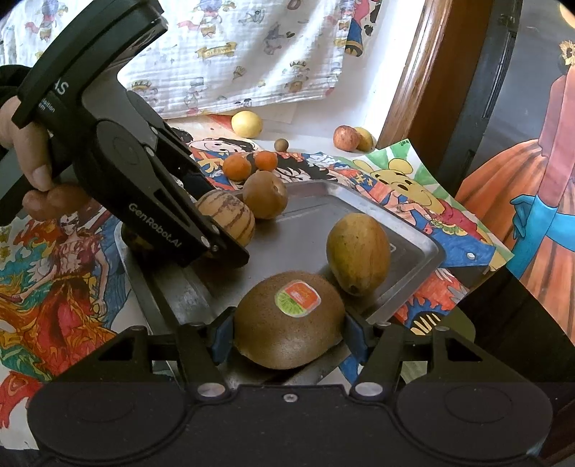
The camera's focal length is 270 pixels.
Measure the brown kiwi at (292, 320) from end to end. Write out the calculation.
Real span ≈ 5.1 cm
Edge pixels: (233, 319), (343, 321)
Span in pixels = √((343 − 233)² + (321 − 319)²) = 110 px
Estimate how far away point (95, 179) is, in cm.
8.8
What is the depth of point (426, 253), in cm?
28.2
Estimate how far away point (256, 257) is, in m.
0.227
